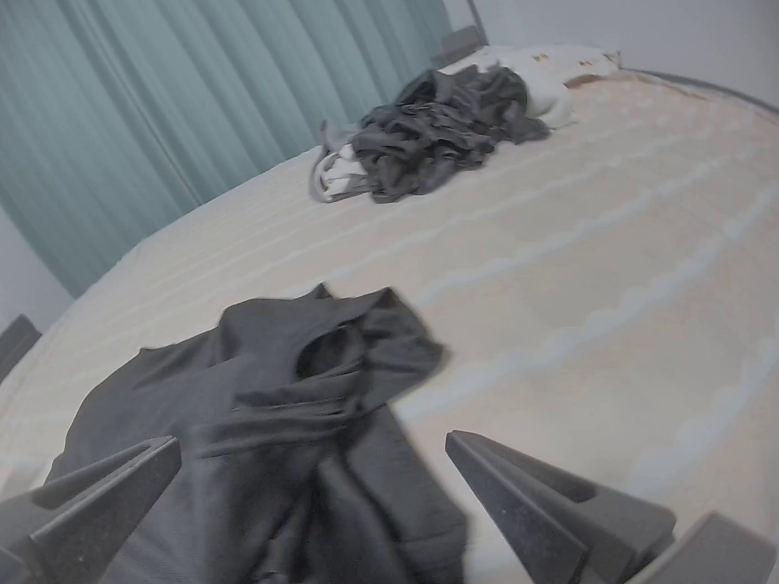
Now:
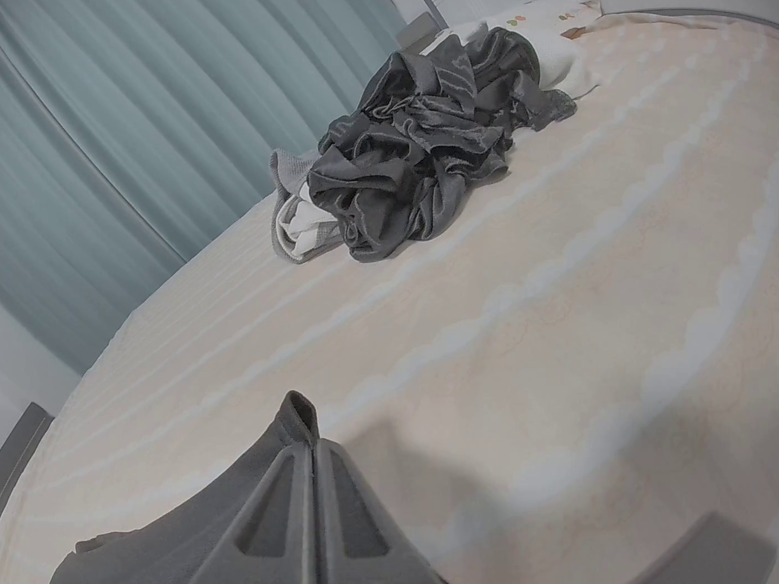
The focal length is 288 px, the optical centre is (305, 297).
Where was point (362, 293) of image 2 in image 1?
[374, 217]
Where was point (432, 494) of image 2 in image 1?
[403, 289]
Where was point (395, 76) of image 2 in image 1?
[425, 85]
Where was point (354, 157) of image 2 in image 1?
[386, 133]
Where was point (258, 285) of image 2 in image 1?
[291, 214]
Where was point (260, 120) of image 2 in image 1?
[298, 87]
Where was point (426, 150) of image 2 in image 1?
[432, 140]
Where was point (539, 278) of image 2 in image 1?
[477, 215]
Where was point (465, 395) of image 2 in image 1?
[425, 255]
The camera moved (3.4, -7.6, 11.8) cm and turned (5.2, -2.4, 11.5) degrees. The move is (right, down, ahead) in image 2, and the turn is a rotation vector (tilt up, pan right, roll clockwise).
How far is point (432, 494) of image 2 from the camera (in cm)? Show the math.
Match in image 1: (403, 289)
Lens distortion: too large to triangulate
Depth ≈ 9.0 cm
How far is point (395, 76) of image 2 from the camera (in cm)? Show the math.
Match in image 1: (425, 85)
Lens distortion: too large to triangulate
Depth ≈ 24.8 cm
